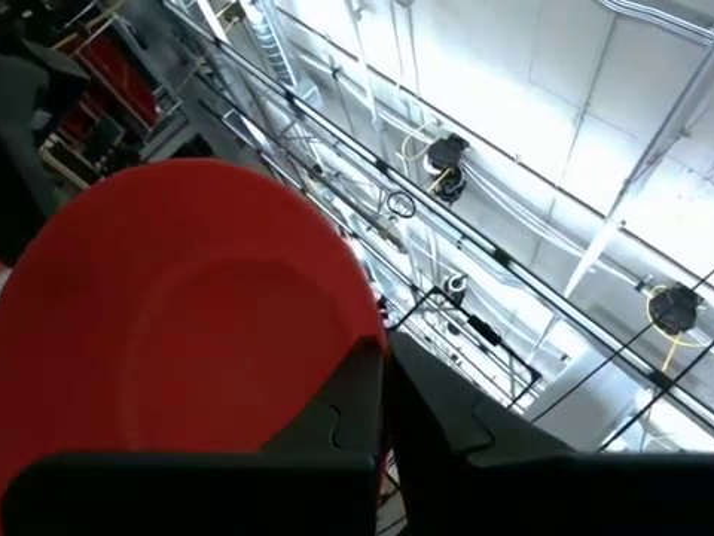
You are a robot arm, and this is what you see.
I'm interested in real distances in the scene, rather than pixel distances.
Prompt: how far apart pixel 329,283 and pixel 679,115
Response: Approx. 2.64 meters

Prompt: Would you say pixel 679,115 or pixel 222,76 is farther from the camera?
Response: Pixel 222,76

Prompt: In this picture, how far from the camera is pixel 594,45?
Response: Approx. 2.74 meters

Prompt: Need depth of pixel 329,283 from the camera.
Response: Approx. 0.14 meters

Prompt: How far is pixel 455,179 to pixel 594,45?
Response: Approx. 1.84 meters

